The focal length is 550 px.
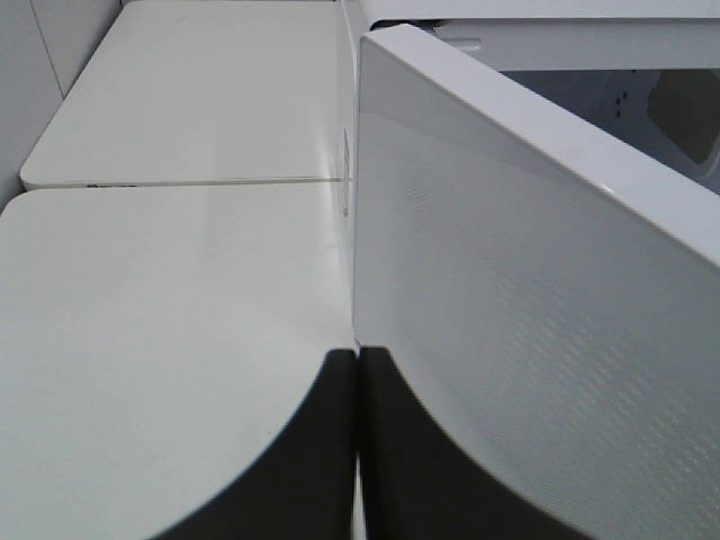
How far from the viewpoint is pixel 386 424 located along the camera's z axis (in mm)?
86

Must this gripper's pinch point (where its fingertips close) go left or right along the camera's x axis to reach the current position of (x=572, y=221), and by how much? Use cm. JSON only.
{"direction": "right", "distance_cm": 7.6}

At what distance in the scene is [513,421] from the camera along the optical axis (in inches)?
10.78

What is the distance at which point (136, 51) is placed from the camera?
2.962 ft

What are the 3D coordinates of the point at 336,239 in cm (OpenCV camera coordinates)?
(-2.1, -0.7, 55.7)

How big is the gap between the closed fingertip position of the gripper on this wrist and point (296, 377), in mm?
320

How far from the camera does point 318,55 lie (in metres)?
0.894

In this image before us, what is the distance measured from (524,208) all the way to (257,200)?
428 millimetres

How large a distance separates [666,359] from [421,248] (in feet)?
0.463

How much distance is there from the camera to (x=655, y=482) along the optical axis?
0.203 metres

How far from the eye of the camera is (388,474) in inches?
2.86

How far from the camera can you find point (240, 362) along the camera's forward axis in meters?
0.441

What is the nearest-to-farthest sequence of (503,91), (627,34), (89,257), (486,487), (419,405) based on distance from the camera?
(486,487)
(419,405)
(503,91)
(627,34)
(89,257)

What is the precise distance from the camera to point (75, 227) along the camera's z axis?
570 millimetres

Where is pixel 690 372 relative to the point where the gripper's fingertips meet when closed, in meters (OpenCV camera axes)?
(0.104, 0.008, 0.054)

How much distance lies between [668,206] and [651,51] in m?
0.147

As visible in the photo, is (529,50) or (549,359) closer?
(549,359)

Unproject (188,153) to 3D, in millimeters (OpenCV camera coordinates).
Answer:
(-205, -111, 675)

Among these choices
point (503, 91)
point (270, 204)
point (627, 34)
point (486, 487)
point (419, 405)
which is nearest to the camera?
point (486, 487)

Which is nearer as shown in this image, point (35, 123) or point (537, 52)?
point (537, 52)

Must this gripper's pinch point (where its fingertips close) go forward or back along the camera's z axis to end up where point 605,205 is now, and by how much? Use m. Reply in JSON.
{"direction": "forward", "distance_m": 0.063}

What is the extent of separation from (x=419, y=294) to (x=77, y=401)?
10.80 inches

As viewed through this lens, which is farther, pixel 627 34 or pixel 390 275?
pixel 390 275

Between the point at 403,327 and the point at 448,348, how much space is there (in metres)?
0.050

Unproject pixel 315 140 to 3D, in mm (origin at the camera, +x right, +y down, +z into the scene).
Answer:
(-53, -133, 699)

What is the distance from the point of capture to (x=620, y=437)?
0.212 metres

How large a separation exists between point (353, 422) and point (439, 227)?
7.66 inches
